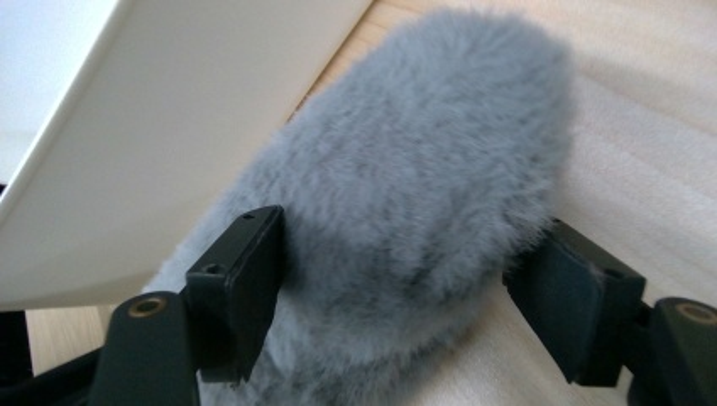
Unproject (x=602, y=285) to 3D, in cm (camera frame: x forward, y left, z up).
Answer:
(6.5, -4.4, -1.5)

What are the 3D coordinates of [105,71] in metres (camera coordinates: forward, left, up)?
(0.122, 0.084, 0.044)

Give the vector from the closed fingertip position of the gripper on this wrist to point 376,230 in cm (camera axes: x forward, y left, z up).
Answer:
(-2.7, 0.5, 0.0)

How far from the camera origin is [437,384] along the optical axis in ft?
0.405

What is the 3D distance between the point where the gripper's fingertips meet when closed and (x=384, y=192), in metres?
0.027

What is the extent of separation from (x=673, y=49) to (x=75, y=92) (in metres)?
0.194

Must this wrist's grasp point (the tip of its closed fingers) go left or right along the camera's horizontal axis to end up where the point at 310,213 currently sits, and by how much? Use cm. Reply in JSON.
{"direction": "left", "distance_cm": 2.1}

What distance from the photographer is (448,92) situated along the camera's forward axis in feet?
0.294

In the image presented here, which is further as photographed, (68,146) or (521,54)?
(68,146)

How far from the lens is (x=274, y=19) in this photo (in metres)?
0.152

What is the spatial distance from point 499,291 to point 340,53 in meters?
0.140

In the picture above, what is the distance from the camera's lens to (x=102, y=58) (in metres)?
0.119

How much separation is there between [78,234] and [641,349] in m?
0.196

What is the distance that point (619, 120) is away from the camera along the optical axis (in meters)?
0.119

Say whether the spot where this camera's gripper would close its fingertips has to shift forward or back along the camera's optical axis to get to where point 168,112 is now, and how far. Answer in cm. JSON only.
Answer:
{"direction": "forward", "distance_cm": 3.4}

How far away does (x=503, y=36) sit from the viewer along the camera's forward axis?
0.091 m

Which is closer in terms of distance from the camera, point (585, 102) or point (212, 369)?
point (212, 369)

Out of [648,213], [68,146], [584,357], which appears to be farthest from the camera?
[68,146]

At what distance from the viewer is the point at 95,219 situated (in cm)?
15.8

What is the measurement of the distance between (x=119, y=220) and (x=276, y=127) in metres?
0.086

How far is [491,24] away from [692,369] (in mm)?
81

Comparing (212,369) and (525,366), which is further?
(525,366)

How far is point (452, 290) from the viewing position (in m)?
0.084

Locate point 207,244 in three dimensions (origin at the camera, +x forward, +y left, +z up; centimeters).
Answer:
(10.2, 4.2, -1.2)

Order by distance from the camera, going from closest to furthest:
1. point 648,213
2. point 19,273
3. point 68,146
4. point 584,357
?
point 584,357
point 648,213
point 68,146
point 19,273

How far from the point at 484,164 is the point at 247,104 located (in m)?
0.124

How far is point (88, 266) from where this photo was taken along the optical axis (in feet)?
0.571
